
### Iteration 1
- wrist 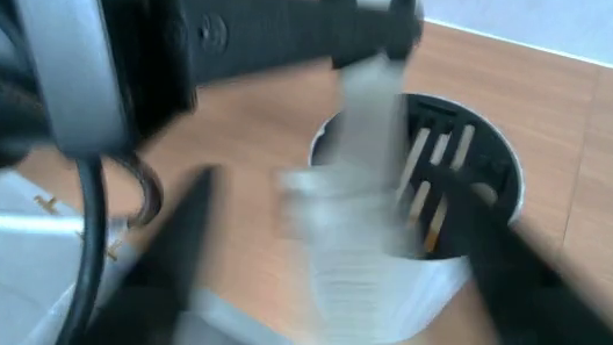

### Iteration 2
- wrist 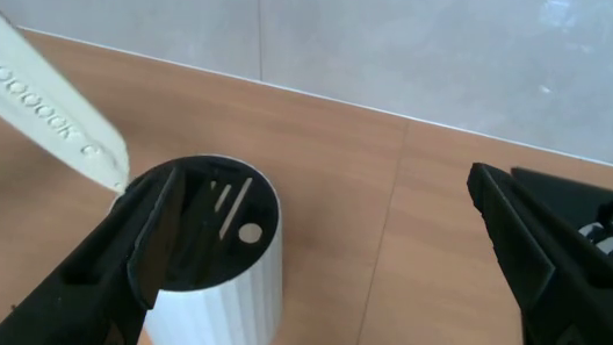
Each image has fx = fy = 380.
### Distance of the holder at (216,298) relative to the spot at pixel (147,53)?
About 73.3 cm.

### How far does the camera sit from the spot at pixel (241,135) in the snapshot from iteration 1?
About 57.2 cm.

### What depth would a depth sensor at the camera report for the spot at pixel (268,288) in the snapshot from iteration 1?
About 41.9 cm.

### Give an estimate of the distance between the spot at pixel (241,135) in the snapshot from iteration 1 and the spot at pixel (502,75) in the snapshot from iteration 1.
About 43.6 cm.

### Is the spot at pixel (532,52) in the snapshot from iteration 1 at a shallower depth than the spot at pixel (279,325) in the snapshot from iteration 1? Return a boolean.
False

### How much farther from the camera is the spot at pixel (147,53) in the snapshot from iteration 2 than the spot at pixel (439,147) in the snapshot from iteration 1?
57.7 cm.

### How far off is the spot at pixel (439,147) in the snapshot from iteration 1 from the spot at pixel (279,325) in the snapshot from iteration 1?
About 24.9 cm.

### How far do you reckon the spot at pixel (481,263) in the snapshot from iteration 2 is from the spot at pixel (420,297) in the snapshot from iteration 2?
About 11.5 cm.

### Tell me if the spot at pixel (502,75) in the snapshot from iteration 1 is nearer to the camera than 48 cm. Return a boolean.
False

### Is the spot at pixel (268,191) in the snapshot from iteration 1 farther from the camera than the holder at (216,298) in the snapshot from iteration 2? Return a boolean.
True

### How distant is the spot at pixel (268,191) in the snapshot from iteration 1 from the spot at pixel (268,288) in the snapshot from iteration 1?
About 13.4 cm.

